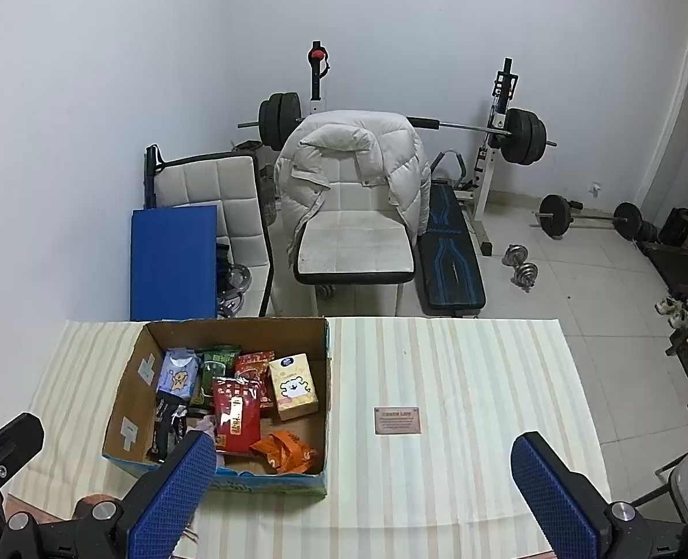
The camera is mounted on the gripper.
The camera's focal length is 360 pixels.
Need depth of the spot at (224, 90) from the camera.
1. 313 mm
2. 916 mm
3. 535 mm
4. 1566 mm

4. 1566 mm

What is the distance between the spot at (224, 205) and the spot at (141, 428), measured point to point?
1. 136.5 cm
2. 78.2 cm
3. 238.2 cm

2. 78.2 cm

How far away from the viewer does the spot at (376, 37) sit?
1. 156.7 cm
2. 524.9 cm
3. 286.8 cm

1. 156.7 cm

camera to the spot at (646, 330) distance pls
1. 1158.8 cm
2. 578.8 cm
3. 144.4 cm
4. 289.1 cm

3. 144.4 cm

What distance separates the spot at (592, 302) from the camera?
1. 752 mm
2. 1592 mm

2. 1592 mm

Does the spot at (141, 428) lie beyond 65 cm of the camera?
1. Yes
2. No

2. No

